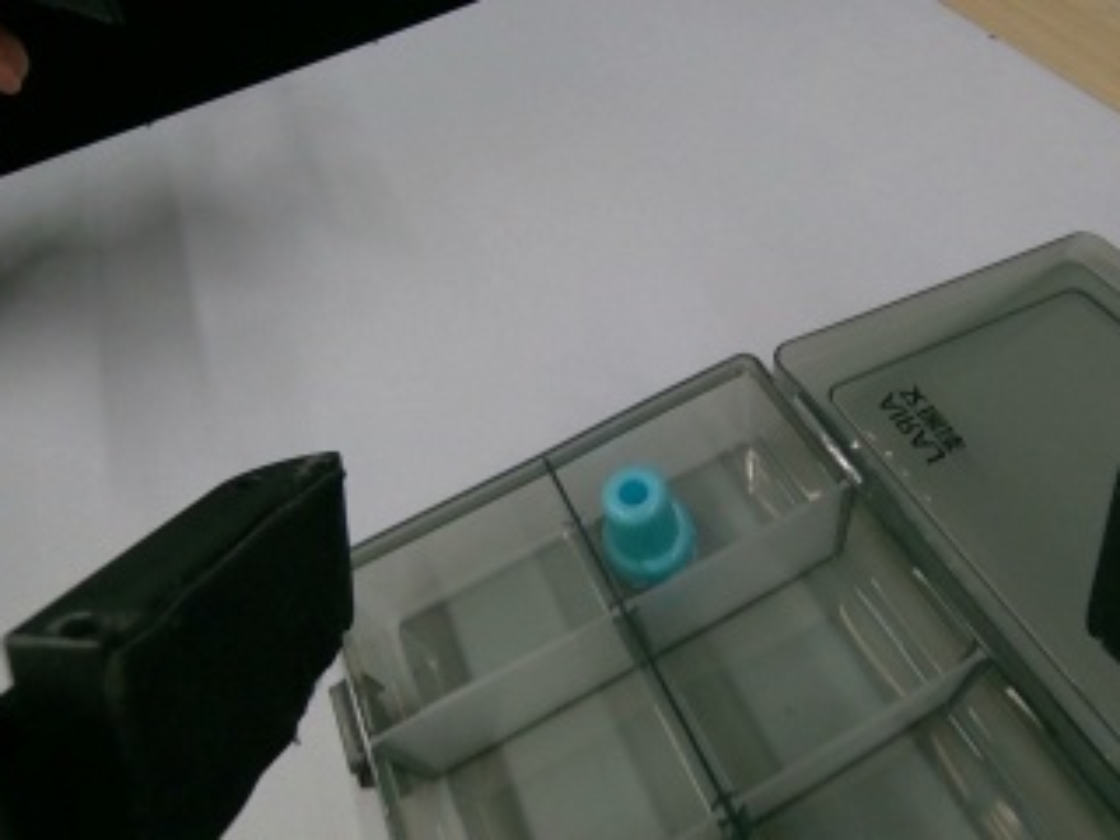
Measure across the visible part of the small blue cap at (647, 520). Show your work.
Physical size ≈ 2.3 cm
Edges: (602, 544), (680, 504)
Size in pixels = √((680 − 602)² + (544 − 504)²) = 88 px
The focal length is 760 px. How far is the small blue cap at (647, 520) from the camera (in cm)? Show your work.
Distance from the camera = focal length × physical size ÷ size in pixels = 760 × 2.3 ÷ 88 = 19.9 cm
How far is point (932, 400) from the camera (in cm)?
23.2
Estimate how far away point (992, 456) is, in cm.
22.5
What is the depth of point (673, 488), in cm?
24.0
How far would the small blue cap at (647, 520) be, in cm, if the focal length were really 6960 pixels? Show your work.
Distance from the camera = focal length × physical size ÷ size in pixels = 6960 × 2.3 ÷ 88 = 181.9 cm
